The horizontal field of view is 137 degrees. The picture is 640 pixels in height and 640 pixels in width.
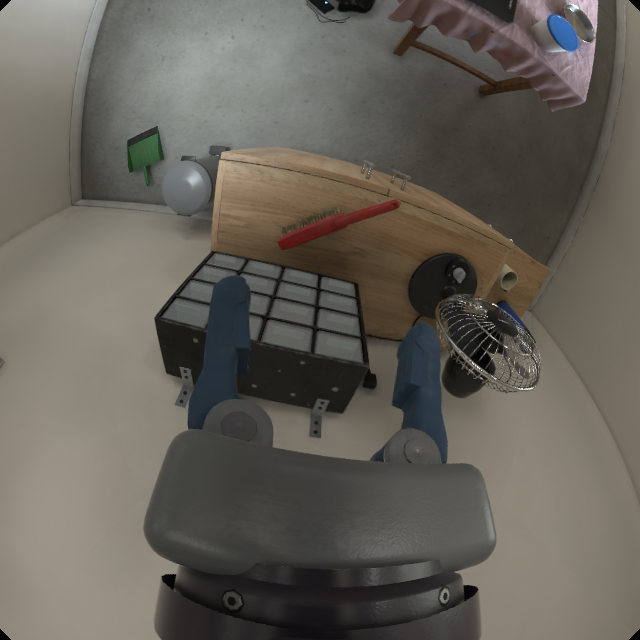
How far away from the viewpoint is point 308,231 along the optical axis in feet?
1.839

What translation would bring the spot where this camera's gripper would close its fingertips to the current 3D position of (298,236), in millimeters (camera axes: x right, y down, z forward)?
(-52, -183, 446)

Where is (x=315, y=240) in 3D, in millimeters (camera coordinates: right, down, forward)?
(-11, -194, 635)

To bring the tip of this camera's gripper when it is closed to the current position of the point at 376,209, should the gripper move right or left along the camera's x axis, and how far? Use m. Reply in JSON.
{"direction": "right", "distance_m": 0.112}

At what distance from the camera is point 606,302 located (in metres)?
0.889

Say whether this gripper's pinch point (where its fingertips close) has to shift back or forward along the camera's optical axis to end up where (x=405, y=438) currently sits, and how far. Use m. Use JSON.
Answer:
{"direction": "back", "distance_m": 0.052}

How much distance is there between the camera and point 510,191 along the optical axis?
115.9 cm

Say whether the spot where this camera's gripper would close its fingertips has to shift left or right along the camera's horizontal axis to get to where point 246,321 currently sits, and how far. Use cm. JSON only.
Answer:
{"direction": "left", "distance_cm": 3.1}

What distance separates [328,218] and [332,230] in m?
0.028

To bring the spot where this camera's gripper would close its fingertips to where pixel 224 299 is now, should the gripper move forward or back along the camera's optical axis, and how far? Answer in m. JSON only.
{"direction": "back", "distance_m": 0.024}

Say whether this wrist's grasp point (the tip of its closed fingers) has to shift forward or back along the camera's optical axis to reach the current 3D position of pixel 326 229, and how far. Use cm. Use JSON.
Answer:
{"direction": "forward", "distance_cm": 43.2}

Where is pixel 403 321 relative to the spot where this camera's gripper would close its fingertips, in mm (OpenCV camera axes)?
(244, 5, 648)

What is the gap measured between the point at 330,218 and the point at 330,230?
0.088ft

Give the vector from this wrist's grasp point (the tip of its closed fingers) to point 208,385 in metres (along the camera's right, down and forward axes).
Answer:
(-0.036, 0.020, -0.053)

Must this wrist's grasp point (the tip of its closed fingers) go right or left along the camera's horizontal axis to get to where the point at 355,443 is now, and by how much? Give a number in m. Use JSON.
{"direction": "right", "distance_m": 0.071}

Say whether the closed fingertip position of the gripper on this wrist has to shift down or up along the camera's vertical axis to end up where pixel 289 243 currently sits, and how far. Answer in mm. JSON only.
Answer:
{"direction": "up", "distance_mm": 170}

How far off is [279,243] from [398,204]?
10.75 inches

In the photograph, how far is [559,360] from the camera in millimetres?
1094

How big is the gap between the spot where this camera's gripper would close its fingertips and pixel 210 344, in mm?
58

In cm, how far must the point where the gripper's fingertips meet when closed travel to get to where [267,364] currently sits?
37.0
